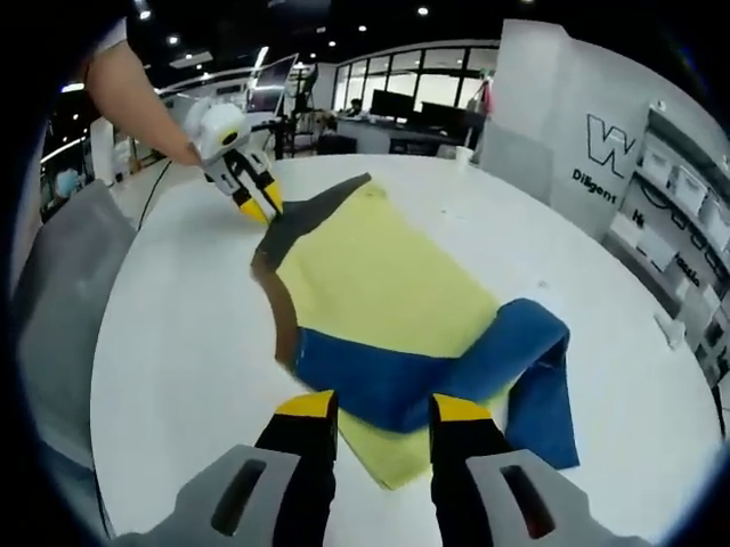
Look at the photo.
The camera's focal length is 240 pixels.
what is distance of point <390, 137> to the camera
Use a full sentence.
Point <390, 137> sits 191.1 centimeters from the camera.
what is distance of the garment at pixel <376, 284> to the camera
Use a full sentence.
The garment at pixel <376, 284> sits 25.3 centimeters from the camera.
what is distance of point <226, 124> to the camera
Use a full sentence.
Point <226, 124> sits 19.5 centimeters from the camera.
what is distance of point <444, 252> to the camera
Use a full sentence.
Point <444, 252> sits 32.0 centimeters from the camera.
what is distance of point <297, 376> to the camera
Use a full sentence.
Point <297, 376> sits 16.9 centimeters from the camera.
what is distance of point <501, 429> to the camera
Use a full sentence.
Point <501, 429> sits 15.2 centimeters from the camera.
